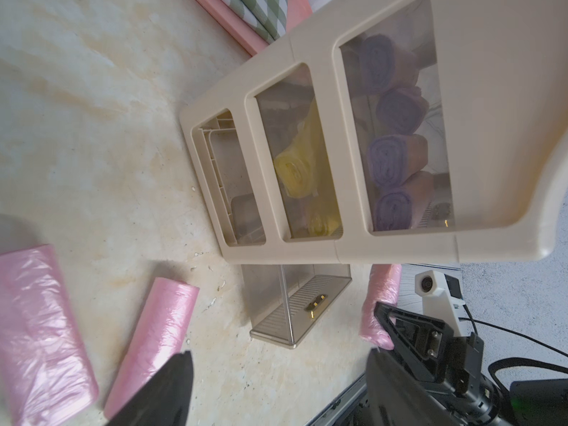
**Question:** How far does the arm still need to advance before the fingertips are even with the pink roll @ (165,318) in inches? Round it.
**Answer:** 3 inches

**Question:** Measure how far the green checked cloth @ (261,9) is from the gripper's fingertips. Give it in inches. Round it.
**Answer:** 16 inches

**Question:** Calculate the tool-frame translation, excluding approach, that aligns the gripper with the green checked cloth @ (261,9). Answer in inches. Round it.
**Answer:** left by 1 inch and up by 7 inches

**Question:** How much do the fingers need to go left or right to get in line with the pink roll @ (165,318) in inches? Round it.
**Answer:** left by 3 inches

